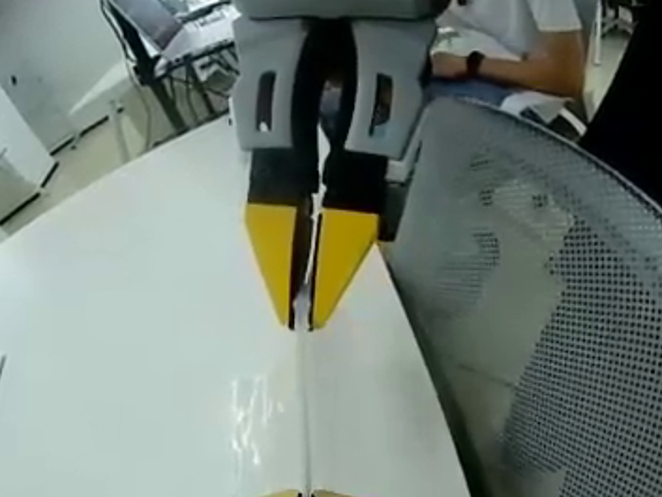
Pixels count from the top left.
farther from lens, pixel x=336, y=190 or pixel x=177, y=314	Pixel x=177, y=314
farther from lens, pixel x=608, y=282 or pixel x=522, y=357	Pixel x=522, y=357
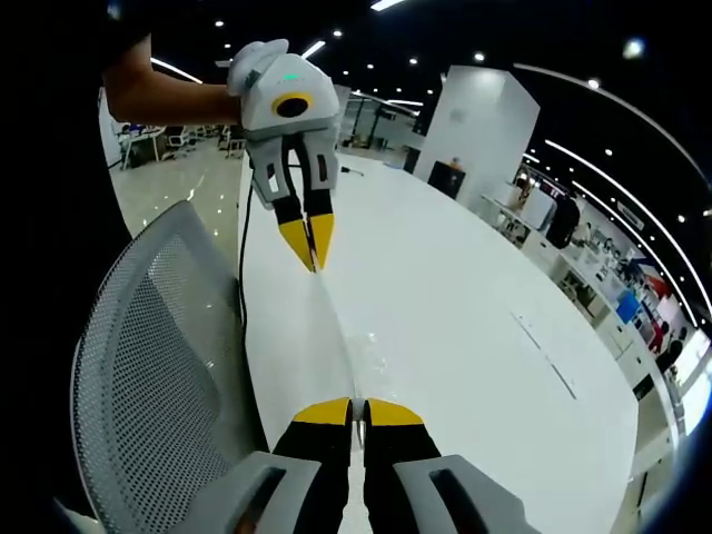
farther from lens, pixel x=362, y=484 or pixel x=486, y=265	Pixel x=486, y=265
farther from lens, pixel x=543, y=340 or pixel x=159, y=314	Pixel x=543, y=340
